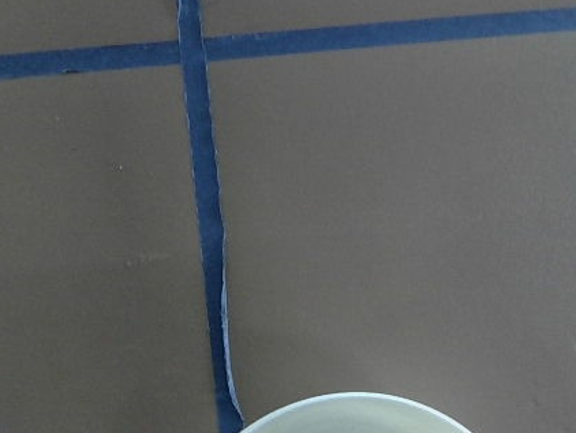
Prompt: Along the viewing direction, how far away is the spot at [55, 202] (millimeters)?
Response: Its depth is about 251 millimeters.

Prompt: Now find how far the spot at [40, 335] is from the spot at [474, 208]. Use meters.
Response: roughly 0.177 meters

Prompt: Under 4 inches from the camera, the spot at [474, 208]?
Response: No.

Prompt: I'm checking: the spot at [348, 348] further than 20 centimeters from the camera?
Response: Yes.

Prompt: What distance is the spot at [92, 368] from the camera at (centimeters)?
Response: Somewhere near 24.3 centimeters.

